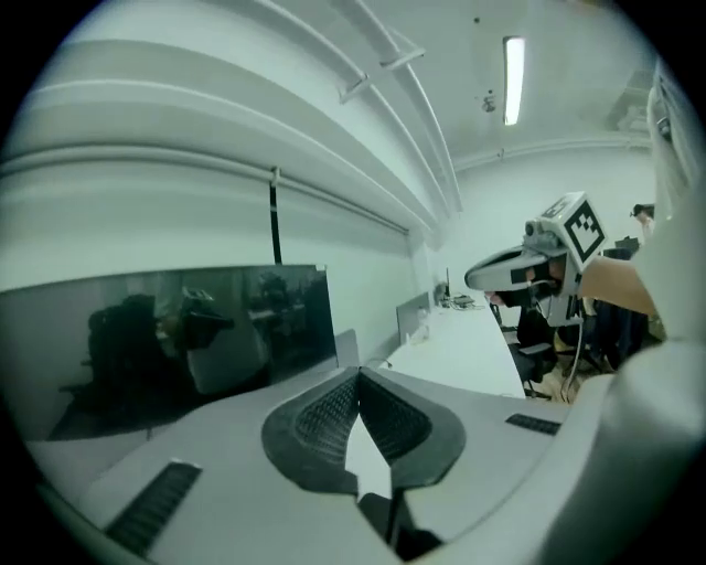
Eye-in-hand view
What's the camera's distance to the surface at (x=310, y=360) in cm? Tell me briefly.

29.5 centimetres from the camera.

What's the camera's distance to the surface at (x=349, y=291) in cm? Tell me briefly.

108.4 centimetres from the camera.

What's the camera's distance to the surface at (x=298, y=270) in cm? Tell me briefly.

29.8 centimetres from the camera.

What's the camera's distance to the surface at (x=462, y=248) in cm? Tell me briefly.

246.7 centimetres from the camera.

What's the camera's distance to the surface at (x=324, y=349) in cm? Tell me briefly.

32.5 centimetres from the camera.

What's the camera's distance to the surface at (x=357, y=281) in cm? Tell me briefly.

117.0 centimetres from the camera.

Range to the surface at (x=495, y=249) in cm? Tell me briefly.

That's 215.2 centimetres.

